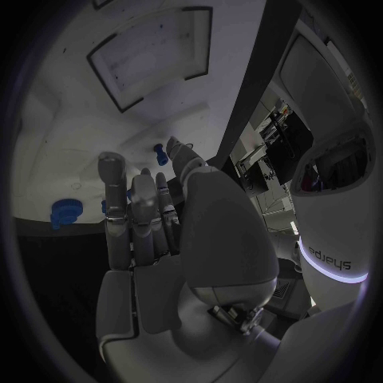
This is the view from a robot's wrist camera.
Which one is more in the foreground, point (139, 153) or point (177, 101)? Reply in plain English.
Point (177, 101), it seems.
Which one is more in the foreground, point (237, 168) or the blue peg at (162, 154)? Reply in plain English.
The blue peg at (162, 154), it seems.
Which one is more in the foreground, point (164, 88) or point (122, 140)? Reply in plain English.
Point (164, 88), it seems.
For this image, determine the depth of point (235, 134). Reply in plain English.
Estimated at 8.7 inches.
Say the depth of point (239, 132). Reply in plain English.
It's roughly 8.6 inches from the lens.
